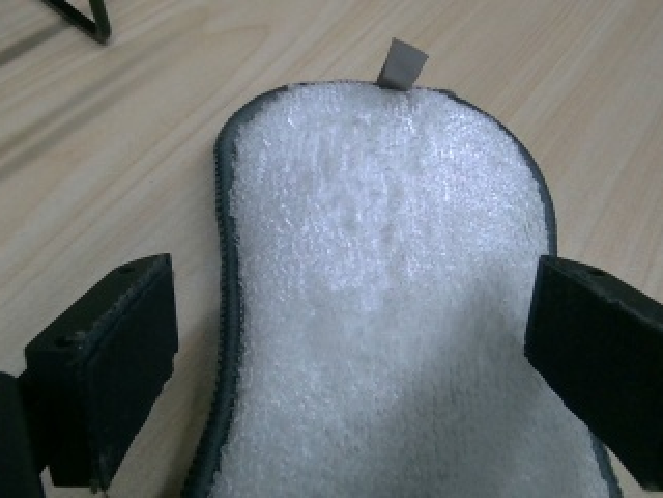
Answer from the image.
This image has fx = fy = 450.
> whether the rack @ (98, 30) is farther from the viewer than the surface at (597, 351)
Yes.
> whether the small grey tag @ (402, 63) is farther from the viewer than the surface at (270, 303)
Yes.
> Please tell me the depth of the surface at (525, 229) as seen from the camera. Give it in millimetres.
116 mm.
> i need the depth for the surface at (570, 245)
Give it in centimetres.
14.4 cm.
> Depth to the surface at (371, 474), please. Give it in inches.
3.3 in.
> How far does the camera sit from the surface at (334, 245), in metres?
0.102 m.
